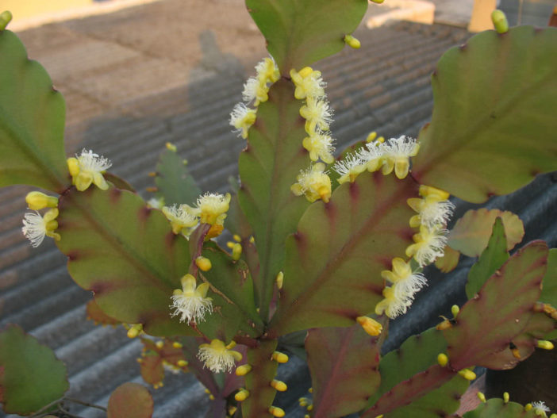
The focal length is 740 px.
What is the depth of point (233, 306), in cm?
31.5
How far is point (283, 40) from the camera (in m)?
0.317
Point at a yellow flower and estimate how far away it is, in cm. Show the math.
Position in the image: (191, 301)
Edge pixels: (190, 274), (191, 320)
Size in pixels = sqrt((191 - 190)**2 + (320 - 274)**2) = 46 px
True size ~ 1.8 cm
Depth = focal length * true size / size in pixels = 740 * 1.8 / 46 = 29.0 cm
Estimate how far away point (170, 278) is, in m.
0.308
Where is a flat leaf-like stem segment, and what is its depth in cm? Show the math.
Position in the image: (274, 182)
Edge pixels: (264, 320), (281, 79)
Size in pixels = sqrt((281 - 264)**2 + (320 - 79)**2) = 242 px
True size ~ 11.0 cm
Depth = focal length * true size / size in pixels = 740 * 11.0 / 242 = 33.6 cm
